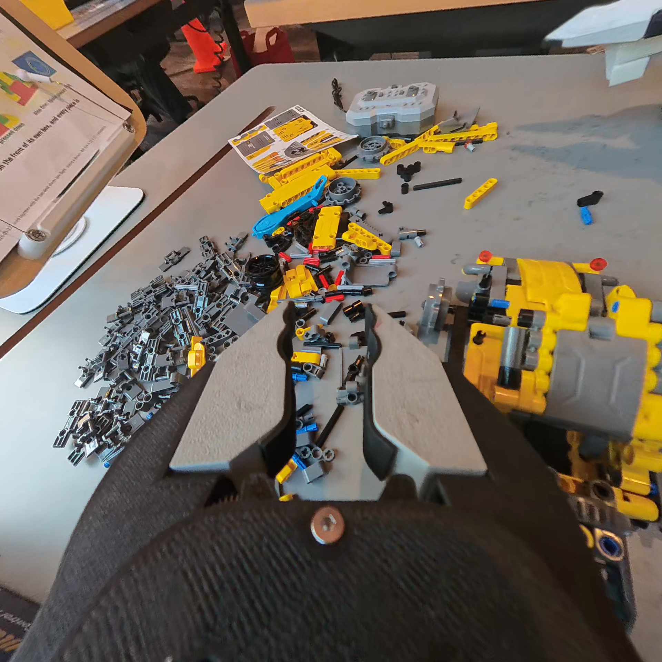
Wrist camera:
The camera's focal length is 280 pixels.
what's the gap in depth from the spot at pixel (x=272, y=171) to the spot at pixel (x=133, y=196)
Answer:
0.072 m
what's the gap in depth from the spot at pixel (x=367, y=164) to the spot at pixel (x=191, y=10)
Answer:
1.017 m
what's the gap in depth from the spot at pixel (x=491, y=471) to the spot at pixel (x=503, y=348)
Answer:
0.050 m
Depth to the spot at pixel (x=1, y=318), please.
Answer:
0.331 m
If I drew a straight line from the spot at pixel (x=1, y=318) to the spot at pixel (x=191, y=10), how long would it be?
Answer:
1.867 m
